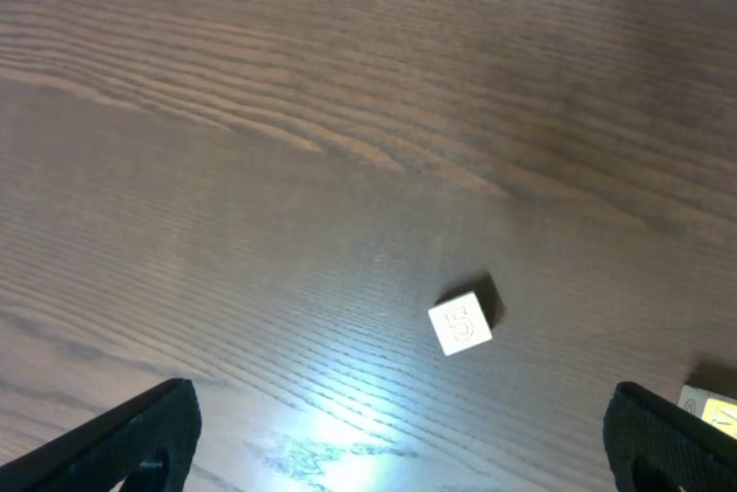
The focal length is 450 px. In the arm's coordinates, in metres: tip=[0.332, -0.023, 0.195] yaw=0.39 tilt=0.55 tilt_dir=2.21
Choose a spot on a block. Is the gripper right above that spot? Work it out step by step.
Block: pixel (459, 321)
Going straight down, the gripper lands at: (440, 325)
Error right in the picture ~ 0.012 m
Error up in the picture ~ 0.003 m
Picture right, in the arm's axes = (cos(yaw), sin(yaw)) = (cos(0.39), sin(0.39)) = (0.925, 0.380)
Picture up, in the arm's axes = (-sin(yaw), cos(yaw)) = (-0.380, 0.925)
Move = error right * picture right + error up * picture up = 0.012 * (0.925, 0.380) + 0.003 * (-0.380, 0.925) = (0.010, 0.007) m
Target = tip + move = (0.332, -0.023) + (0.010, 0.007) = (0.342, -0.016) m
Length of the move = sqrt(0.010**2 + 0.007**2) = 0.012 m
Lined up (within 0.02 m)? 0.012 < 0.02, so yes
